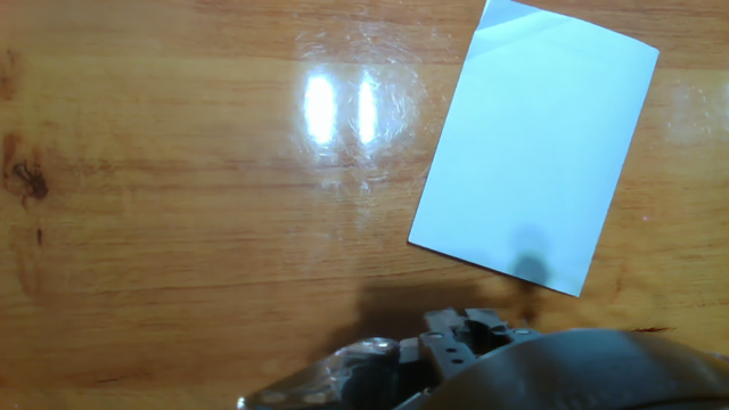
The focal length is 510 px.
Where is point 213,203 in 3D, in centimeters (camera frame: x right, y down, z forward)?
(-12.9, -0.4, 42.2)

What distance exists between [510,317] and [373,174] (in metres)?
0.164

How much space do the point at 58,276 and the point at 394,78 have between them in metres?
0.317

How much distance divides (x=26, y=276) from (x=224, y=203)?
17.1 centimetres

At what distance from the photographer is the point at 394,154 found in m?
0.422

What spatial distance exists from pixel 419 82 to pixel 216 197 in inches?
7.48

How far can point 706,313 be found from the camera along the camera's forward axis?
43.1 cm

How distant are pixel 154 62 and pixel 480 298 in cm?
32.8

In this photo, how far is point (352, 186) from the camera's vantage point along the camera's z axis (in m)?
0.423

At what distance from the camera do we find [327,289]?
426mm

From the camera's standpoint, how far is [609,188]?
0.425 metres

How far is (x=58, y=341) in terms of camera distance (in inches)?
16.64

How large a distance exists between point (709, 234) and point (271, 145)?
1.207ft

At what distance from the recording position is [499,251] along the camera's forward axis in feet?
1.395

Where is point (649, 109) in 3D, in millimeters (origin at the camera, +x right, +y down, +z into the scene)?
(227, -81, 423)

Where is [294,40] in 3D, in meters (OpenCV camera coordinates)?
(-0.063, -0.136, 0.417)

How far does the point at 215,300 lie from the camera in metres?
0.425

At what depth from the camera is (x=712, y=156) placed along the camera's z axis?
0.425 m
